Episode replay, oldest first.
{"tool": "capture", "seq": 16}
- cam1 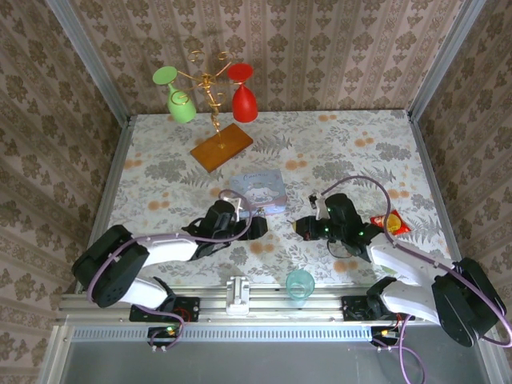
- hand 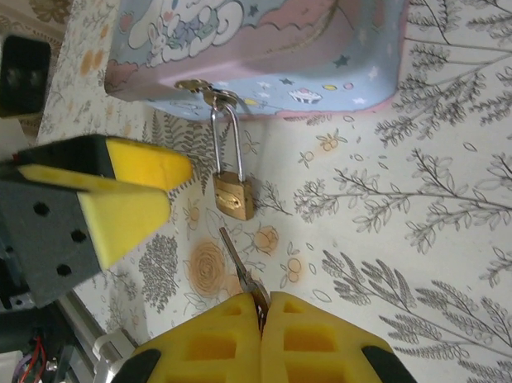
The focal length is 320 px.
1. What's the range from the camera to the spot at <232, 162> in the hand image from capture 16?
23.2 centimeters
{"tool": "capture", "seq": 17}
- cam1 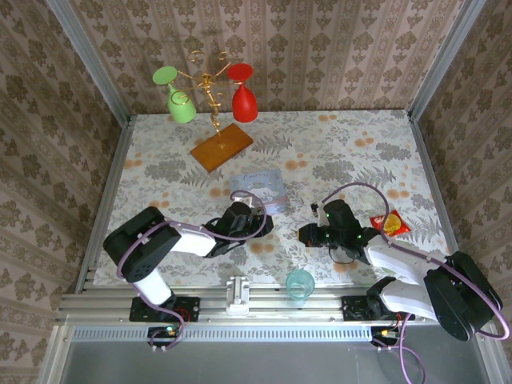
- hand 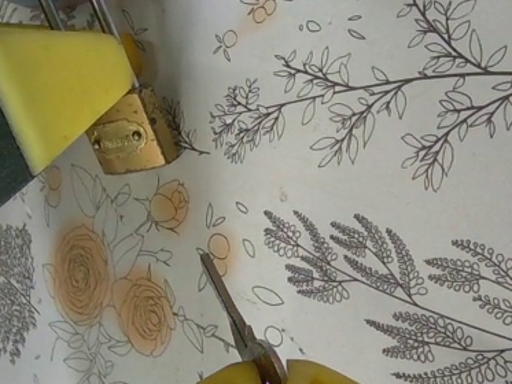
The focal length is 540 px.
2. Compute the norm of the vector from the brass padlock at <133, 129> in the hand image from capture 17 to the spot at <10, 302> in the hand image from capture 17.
12.6 centimeters
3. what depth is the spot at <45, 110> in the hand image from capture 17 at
13.0 centimeters
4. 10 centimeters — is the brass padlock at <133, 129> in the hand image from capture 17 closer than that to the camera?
No
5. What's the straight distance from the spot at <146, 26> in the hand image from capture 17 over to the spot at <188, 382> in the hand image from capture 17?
12.3 centimeters
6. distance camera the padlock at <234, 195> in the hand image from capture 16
20.0 centimeters
